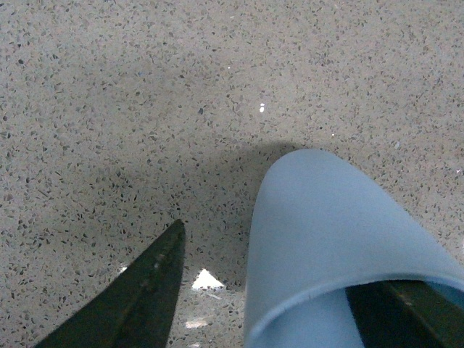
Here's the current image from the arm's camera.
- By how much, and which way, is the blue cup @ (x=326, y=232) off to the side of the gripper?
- Right by 1.8cm
